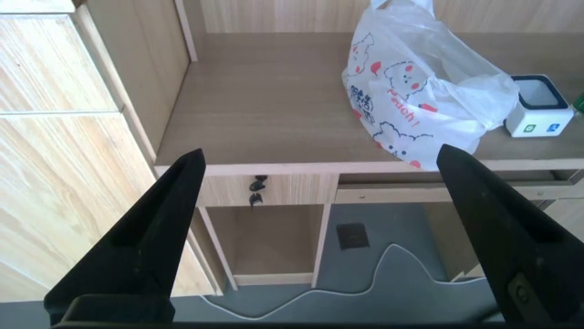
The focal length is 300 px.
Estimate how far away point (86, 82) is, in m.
0.366
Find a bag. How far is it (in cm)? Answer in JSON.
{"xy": [432, 96], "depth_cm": 42.1}
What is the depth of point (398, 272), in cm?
106.4
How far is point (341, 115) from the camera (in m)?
0.571
